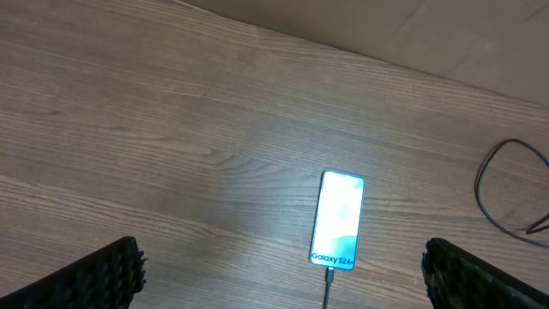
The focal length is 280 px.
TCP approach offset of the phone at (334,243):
28.3 cm
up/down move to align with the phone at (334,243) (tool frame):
26.5 cm down
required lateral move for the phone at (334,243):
Right
